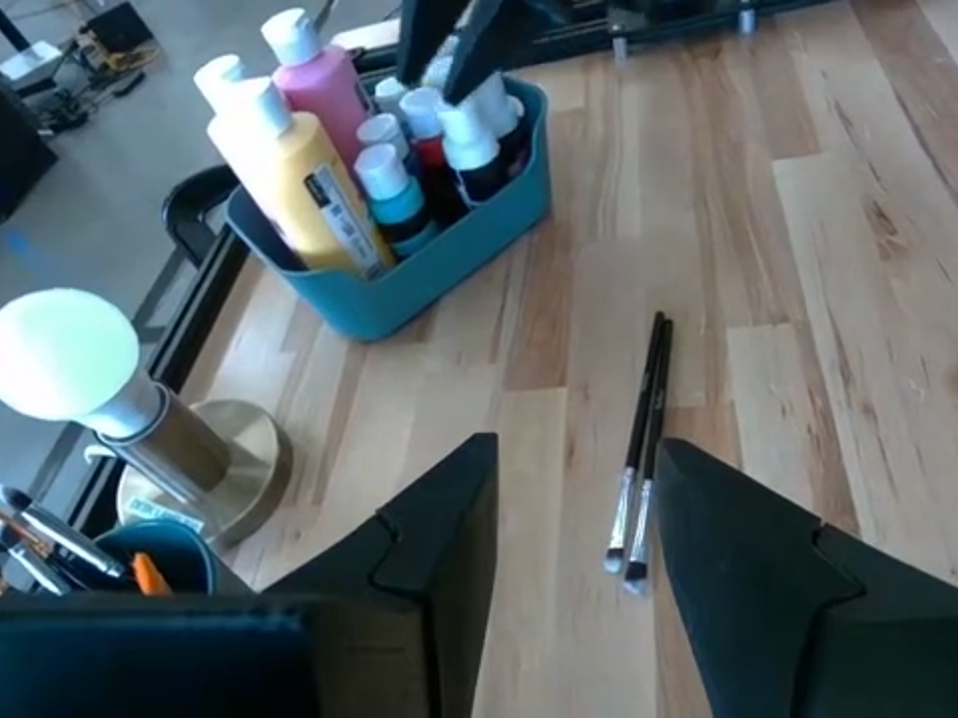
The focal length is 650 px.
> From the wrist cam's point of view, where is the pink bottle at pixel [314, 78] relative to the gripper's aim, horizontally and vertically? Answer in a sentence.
I'd say 13.1cm to the left and 8.4cm up.
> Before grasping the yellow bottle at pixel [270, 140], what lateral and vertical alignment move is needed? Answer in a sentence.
Shift 14.0cm to the left and 5.1cm up.
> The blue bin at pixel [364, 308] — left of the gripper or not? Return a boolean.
true
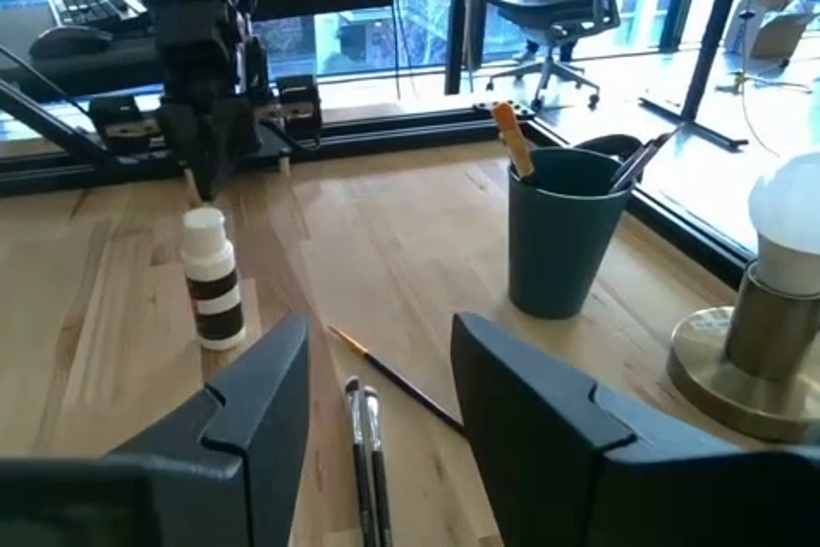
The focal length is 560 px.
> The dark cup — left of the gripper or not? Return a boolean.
false
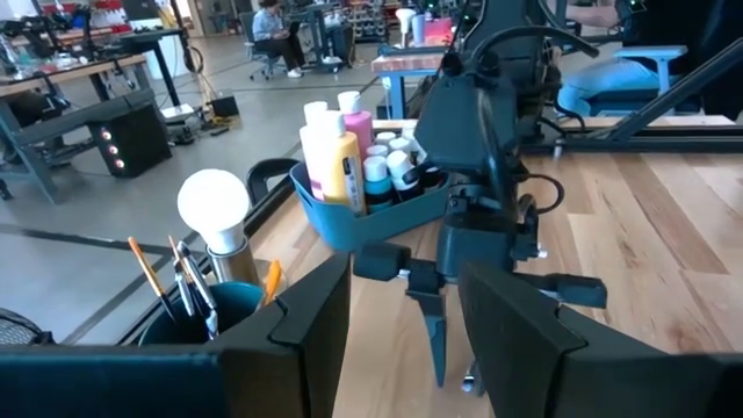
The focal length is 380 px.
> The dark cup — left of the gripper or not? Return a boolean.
true
